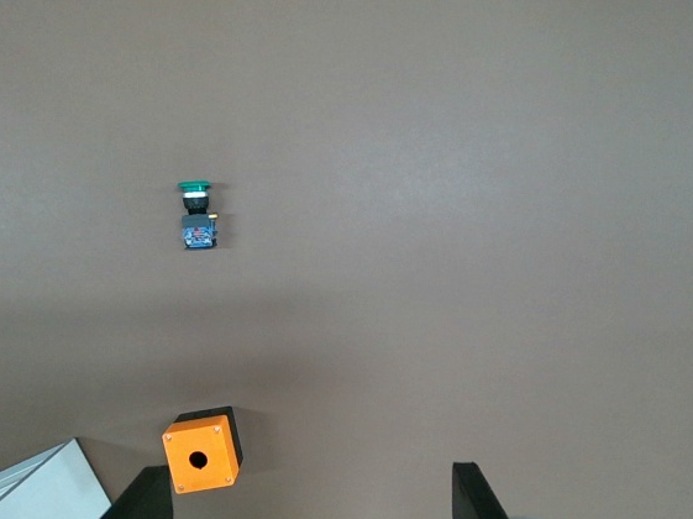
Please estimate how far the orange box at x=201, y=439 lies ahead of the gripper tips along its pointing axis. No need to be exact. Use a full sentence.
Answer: Depth-wise, along the approach, the orange box at x=201, y=439 lies in front of the fingers by 39 cm.
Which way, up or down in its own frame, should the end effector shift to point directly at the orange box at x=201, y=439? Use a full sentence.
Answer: For pointing at the orange box at x=201, y=439, the required vertical shift in the gripper frame is down.
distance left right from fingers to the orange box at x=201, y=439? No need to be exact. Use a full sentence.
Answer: The TCP must translate sideways to align with the orange box at x=201, y=439, by 15 cm left.
